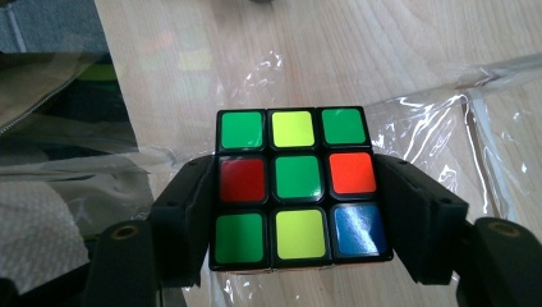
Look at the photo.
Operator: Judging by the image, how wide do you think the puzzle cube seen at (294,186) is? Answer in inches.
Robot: Something like 2.1 in.
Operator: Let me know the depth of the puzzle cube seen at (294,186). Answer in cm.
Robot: The camera is 9.4 cm from the puzzle cube seen at (294,186).
